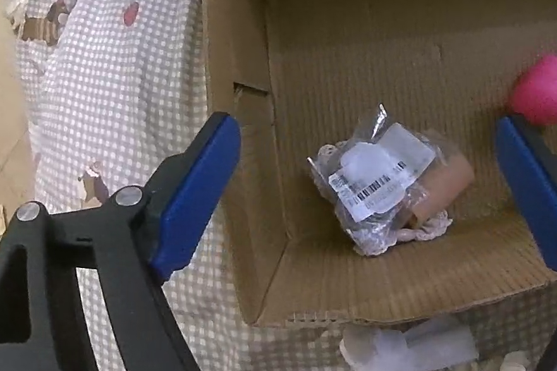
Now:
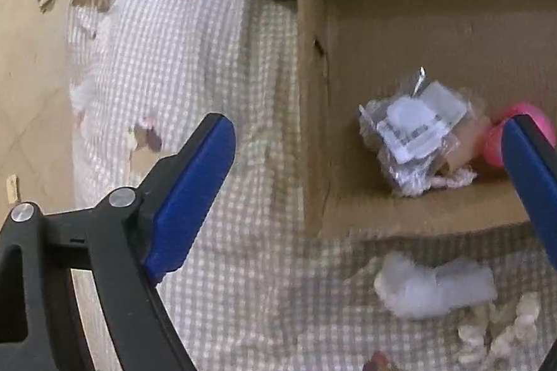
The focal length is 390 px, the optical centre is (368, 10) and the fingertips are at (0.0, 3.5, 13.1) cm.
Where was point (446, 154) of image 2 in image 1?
[413, 206]
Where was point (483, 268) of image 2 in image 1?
[463, 326]
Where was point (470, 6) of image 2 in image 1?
[439, 23]
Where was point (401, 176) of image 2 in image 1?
[360, 234]
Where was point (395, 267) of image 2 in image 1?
[358, 340]
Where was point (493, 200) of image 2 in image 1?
[466, 267]
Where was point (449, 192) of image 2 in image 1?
[419, 249]
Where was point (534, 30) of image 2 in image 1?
[515, 46]
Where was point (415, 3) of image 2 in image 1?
[372, 25]
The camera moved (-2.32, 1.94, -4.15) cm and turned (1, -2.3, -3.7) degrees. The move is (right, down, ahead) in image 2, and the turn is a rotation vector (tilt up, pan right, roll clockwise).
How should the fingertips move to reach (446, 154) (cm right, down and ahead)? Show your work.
Match in image 1: (413, 206)
Lens distortion: too large to triangulate
Depth ≈ 22.3 cm
Right of the camera ≈ 4.8 cm
Down from the camera ≈ 8.8 cm
Offset = (right, down, depth) - fingertips = (4.8, 8.8, 22.3) - (0.0, 3.5, 13.1) = (4.8, 5.3, 9.2) cm
If I closed now, would that point be between the fingertips? no
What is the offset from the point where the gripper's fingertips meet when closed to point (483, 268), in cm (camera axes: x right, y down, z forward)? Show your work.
Match in image 1: (463, 326)
Lens distortion: too large to triangulate
Depth ≈ 18.5 cm
Right of the camera ≈ 6.8 cm
Down from the camera ≈ 15.1 cm
Offset = (right, down, depth) - fingertips = (6.8, 15.1, 18.5) - (0.0, 3.5, 13.1) = (6.8, 11.6, 5.4) cm
If I closed now, would that point be between the fingertips? no
